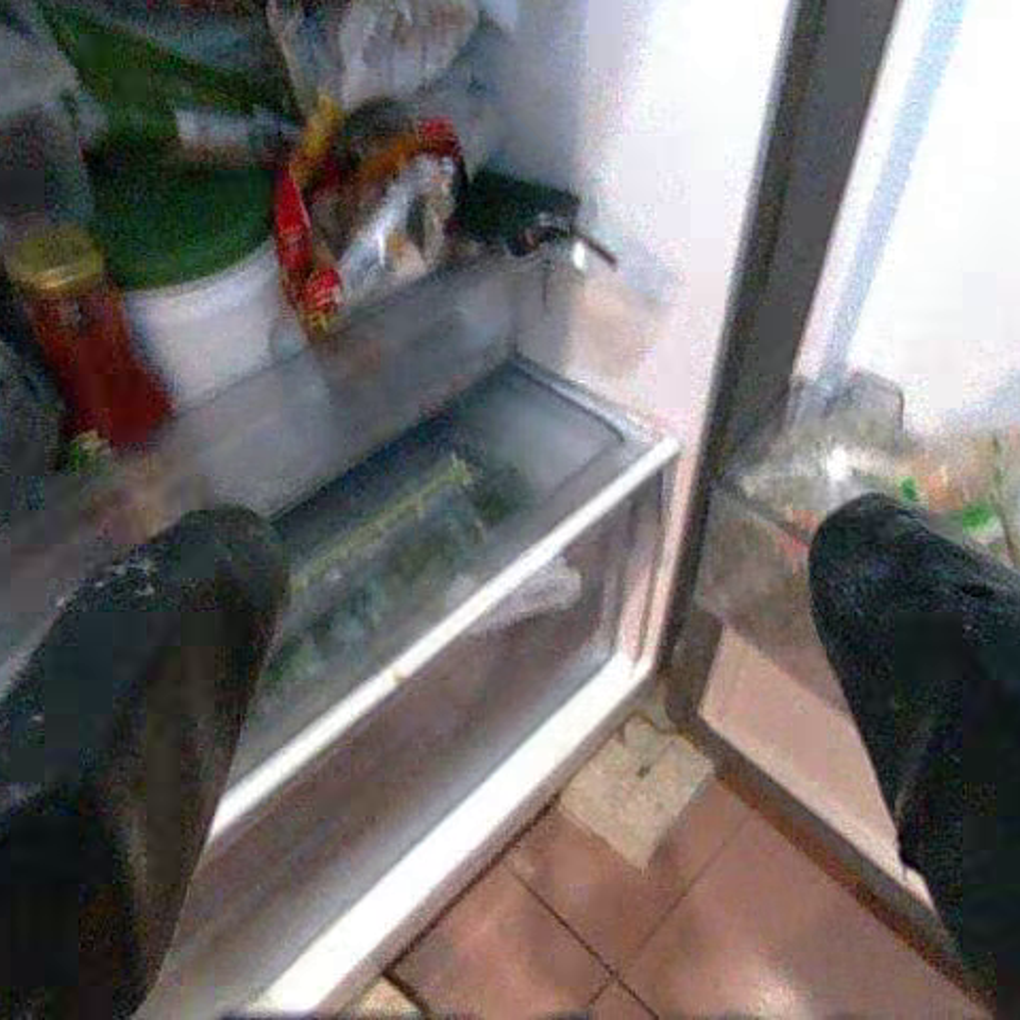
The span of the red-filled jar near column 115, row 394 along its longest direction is 9.9 cm.
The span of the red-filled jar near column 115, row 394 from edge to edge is 3.6 cm.
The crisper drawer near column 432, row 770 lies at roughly 61.7 cm from the camera.
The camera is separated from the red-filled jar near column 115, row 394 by 39.0 cm.
